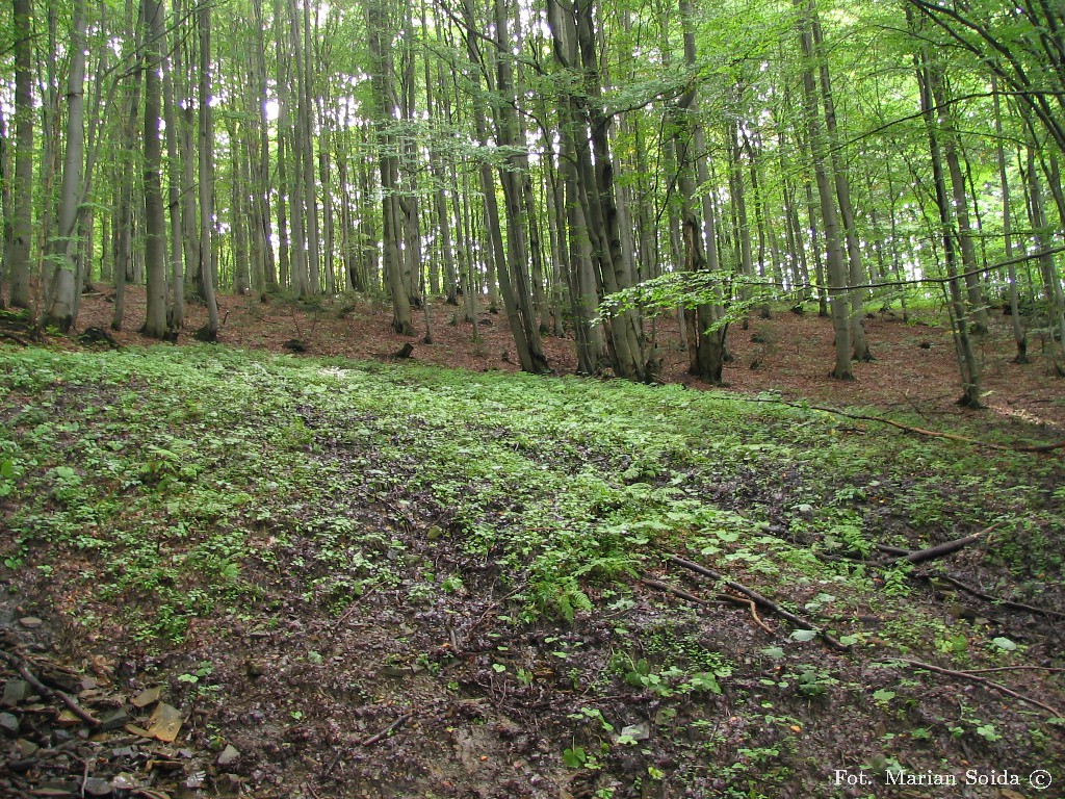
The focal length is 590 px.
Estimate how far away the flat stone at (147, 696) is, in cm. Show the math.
Endpoints: (130, 703), (161, 691)
True size ≈ 18.1 cm
Apparent size = √((161 - 130)² + (703 - 691)²) = 33 px
Depth = focal length × true size / apparent size = 590 × 18.1 / 33 = 323.6 cm
